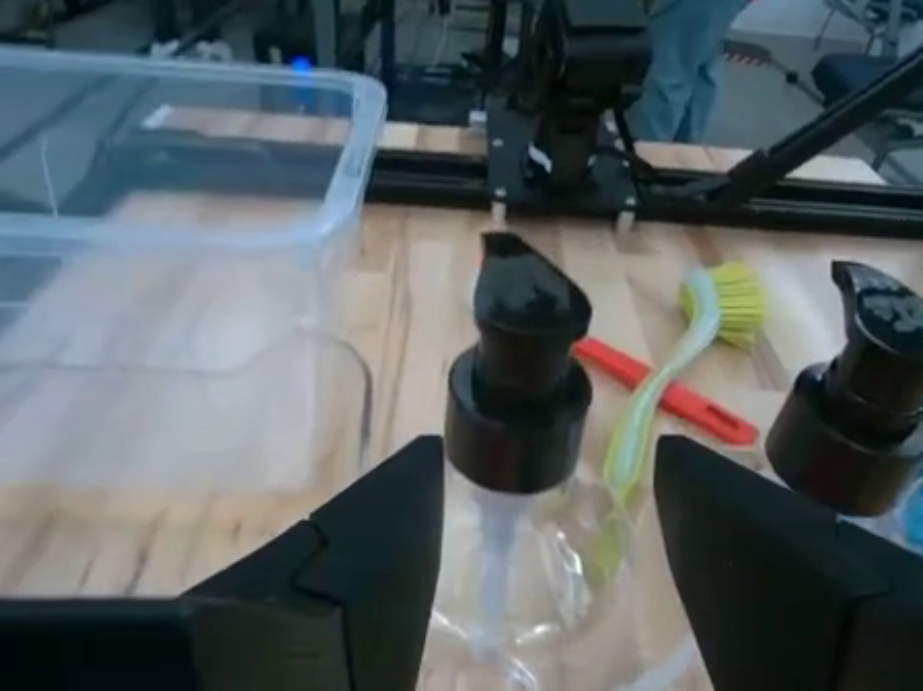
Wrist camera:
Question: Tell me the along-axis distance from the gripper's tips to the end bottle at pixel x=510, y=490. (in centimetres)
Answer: approximately 2.5 cm

